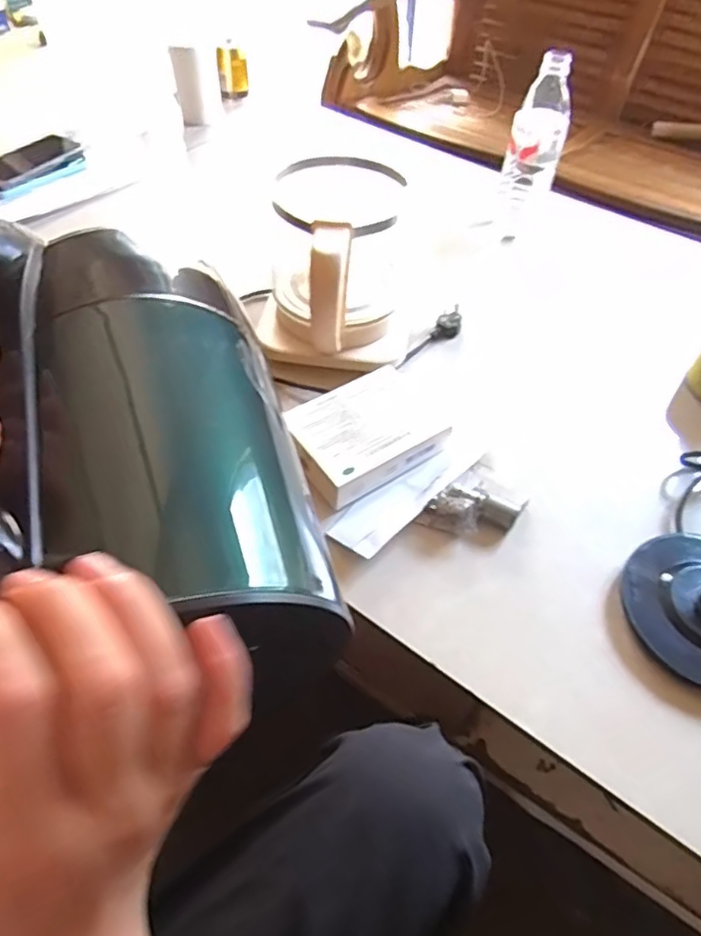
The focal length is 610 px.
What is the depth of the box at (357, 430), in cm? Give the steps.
Edge pixels: (306, 473), (441, 404)
Physical size ≈ 15.1 cm
Size in pixels = √((441 - 306)² + (473 - 404)²) = 152 px
Distance = focal length × physical size / size in pixels = 610 × 15.1 / 152 = 60.6 cm
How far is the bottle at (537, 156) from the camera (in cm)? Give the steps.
Edge pixels: (560, 50), (512, 240)
Physical size ≈ 27.3 cm
Size in pixels = √((560 - 512)² + (240 - 50)²) = 196 px
Distance = focal length × physical size / size in pixels = 610 × 27.3 / 196 = 85.0 cm
